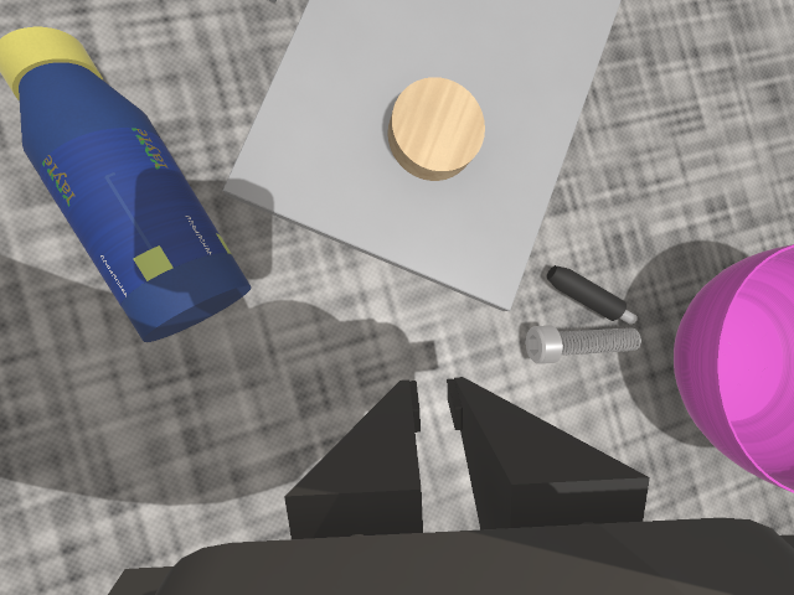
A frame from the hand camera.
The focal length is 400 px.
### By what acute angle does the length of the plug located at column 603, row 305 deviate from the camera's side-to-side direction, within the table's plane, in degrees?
28

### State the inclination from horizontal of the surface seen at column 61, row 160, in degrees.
19

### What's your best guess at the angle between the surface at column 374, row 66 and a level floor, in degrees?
0

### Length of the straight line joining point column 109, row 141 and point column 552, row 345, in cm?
19.6

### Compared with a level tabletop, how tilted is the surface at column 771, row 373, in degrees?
0

